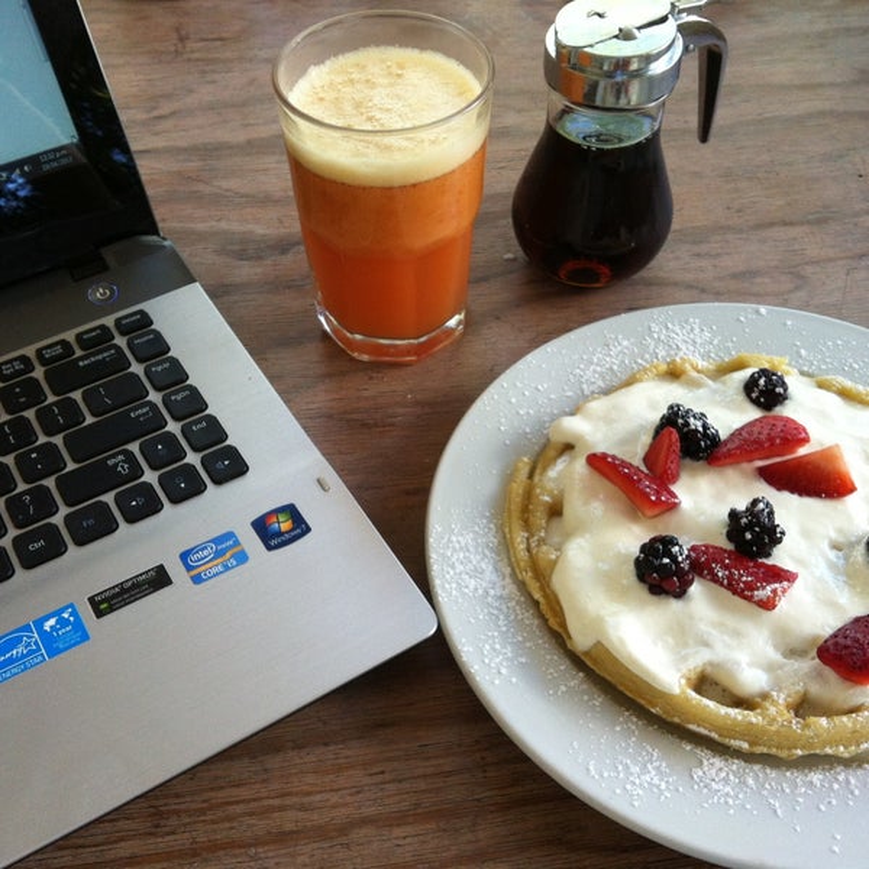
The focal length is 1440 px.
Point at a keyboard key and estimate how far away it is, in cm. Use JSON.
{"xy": [113, 430], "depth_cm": 49.9}
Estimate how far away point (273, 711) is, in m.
0.447
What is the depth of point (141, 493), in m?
0.487
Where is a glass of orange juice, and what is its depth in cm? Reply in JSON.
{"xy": [385, 173], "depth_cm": 49.6}
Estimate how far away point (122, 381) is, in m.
0.512
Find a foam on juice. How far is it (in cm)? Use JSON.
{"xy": [385, 116], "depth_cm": 51.0}
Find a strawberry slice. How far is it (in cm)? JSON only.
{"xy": [742, 574], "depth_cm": 46.1}
